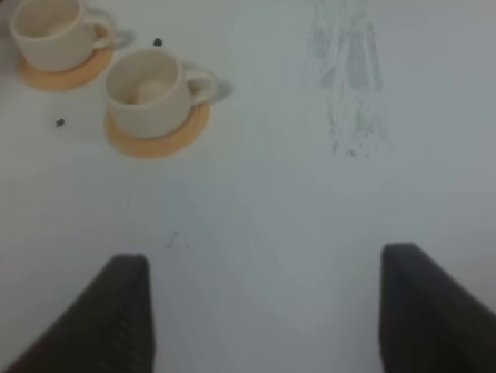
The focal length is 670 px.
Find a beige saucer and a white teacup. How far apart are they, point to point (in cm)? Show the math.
Beige saucer: at (158, 147), depth ~ 44.7 cm
White teacup: at (160, 110), depth ~ 42.9 cm
Gap across the image ~ 2.5 cm
Depth gap = 44.7 - 42.9 = 1.8 cm
Total distance = sqrt(gap across the image**2 + depth gap**2) = sqrt(2.5**2 + 1.8**2) = 3.1 cm
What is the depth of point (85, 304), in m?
0.097
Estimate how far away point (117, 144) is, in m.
0.456
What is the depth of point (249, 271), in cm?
38.3
